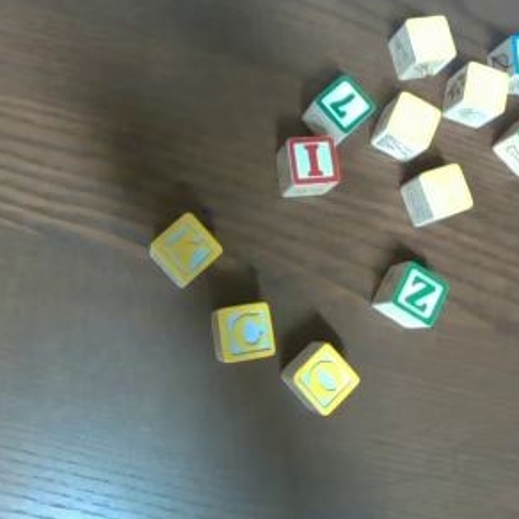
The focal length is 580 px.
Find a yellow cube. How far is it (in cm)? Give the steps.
Position in the image: (185, 251)
Edges: (162, 269), (204, 231)
Apparent size = √((204 - 162)² + (269 - 231)²) = 57 px
Actual size ≈ 3.2 cm
Depth = focal length · actual size / apparent size = 580 · 3.2 / 57 = 32.6 cm
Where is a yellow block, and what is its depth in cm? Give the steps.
Position in the image: (240, 324)
Edges: (214, 337), (271, 328)
Apparent size = √((271 - 214)² + (337 - 328)²) = 58 px
Actual size ≈ 3.2 cm
Depth = focal length · actual size / apparent size = 580 · 3.2 / 58 = 32.0 cm
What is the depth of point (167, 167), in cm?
36.3
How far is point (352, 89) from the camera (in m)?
0.363
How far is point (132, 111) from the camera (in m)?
0.365
